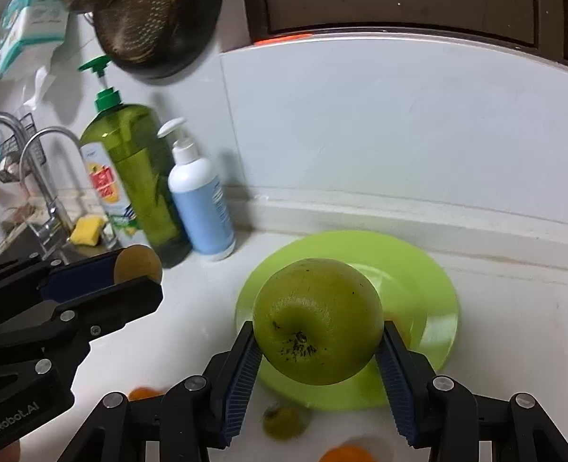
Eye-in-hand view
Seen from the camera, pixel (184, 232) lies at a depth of 15.4 inches.
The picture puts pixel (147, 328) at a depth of 12.0 inches.
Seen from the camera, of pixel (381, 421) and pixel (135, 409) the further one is pixel (381, 421).
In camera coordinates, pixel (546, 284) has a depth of 9.6 inches.
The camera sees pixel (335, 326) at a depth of 3.4 inches.
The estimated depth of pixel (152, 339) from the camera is 11.5 inches.
